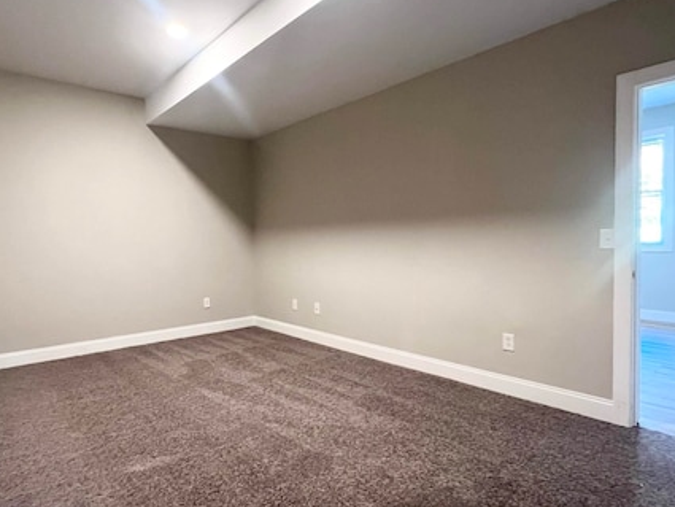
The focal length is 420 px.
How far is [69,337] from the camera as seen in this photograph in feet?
12.6

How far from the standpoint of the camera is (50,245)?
3.72m

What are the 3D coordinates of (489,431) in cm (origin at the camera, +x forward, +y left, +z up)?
(254, -85, -103)

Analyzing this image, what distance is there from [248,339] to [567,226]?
3.27m

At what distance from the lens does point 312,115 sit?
4575mm

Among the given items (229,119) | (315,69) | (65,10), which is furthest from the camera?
(229,119)

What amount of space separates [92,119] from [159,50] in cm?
131

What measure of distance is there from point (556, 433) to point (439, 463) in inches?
33.1

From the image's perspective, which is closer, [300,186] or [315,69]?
[315,69]

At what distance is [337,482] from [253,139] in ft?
14.6

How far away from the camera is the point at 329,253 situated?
14.8 feet

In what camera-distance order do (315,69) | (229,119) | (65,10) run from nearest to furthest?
(65,10)
(315,69)
(229,119)

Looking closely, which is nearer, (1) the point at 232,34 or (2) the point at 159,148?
(1) the point at 232,34

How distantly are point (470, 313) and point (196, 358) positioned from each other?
249 centimetres

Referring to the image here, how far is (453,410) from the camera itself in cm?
283

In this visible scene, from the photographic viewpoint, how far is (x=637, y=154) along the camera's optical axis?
264 cm

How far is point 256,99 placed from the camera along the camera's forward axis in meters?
3.90

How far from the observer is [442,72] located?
351 cm

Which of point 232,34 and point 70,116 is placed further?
point 70,116

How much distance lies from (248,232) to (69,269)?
2205 mm

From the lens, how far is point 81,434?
89.7 inches

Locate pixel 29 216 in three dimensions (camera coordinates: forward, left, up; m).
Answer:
(3.59, 2.91, 0.35)

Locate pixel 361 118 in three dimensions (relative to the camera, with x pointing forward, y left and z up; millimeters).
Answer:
(4144, -194, 1314)
